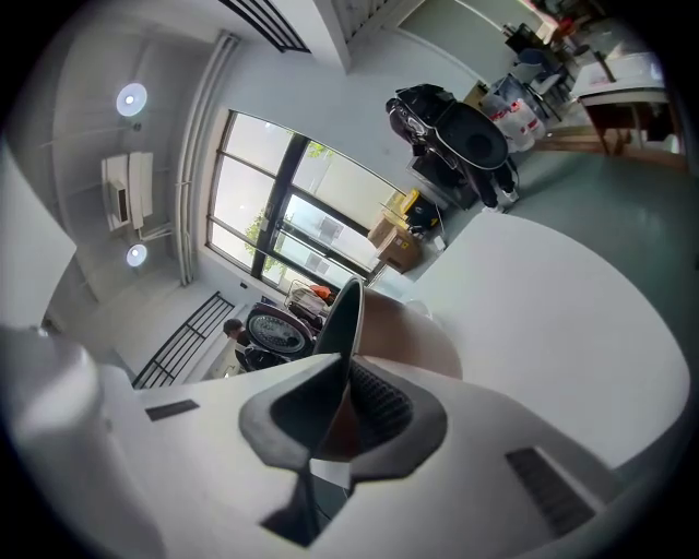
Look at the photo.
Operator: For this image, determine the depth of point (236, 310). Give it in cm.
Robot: 442 cm
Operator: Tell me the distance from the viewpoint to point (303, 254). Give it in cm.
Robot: 360 cm
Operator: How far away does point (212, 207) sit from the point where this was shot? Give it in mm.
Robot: 3264 mm
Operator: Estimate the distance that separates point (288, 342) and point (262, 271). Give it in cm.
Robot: 402 cm
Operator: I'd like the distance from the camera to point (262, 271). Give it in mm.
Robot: 4058 mm
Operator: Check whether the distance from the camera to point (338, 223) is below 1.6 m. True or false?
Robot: False
